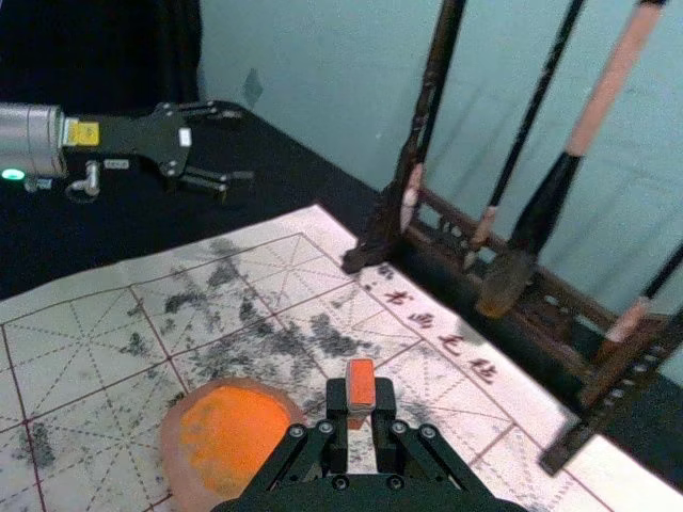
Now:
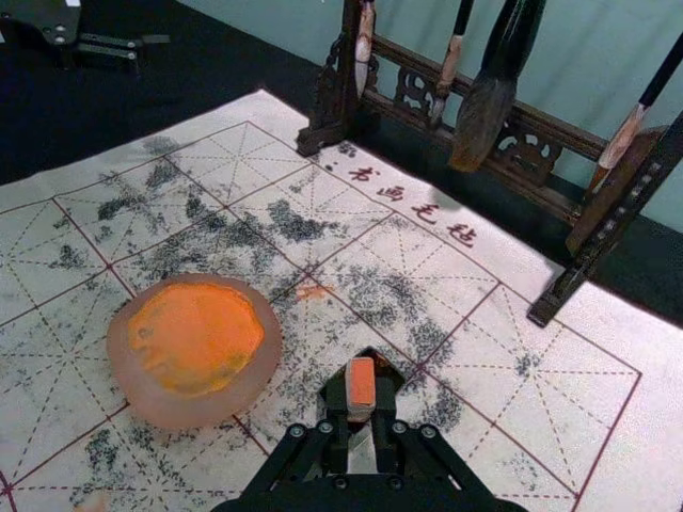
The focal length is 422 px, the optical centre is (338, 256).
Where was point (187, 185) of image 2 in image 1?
[243, 288]
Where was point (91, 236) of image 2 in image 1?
[157, 327]
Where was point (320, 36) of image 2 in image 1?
[372, 163]
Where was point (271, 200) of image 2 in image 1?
[314, 312]
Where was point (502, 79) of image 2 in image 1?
[527, 251]
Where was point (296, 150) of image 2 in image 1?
[340, 267]
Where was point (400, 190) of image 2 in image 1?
[430, 318]
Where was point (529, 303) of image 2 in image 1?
[541, 449]
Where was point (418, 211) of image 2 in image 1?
[444, 341]
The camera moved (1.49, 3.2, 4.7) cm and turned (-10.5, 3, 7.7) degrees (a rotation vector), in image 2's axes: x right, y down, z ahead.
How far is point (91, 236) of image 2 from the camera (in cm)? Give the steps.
Match in image 1: (157, 327)
Lens distortion: small
Corrected for the turn = (157, 327) rotated by (10.5, -3, -7.7) degrees = (140, 275)
Disparity in x = 140 - 91 = 49 px
Pixels from centre = 140 - 338 = -198 px
Depth = (focal length * move right - pixels from centre * move ahead) / disparity = (422 * 1.49 - (-198) * 4.7) / 49 = (628.78 - (-930.6)) / 49 = 1559.38 / 49 = 31.8 cm
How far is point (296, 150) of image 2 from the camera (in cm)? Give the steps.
Match in image 1: (340, 267)
Lens distortion: small
Corrected for the turn = (340, 267) rotated by (10.5, -3, -7.7) degrees = (314, 190)
Disparity in y = 190 - 150 = 40 px
Pixels from centre = 190 - 256 = -66 px
Depth = (focal length * move down - pixels from centre * move ahead) / disparity = (422 * 3.2 - (-66) * 4.7) / 40 = (1350.4 - (-310.2)) / 40 = 1660.6 / 40 = 41.5 cm
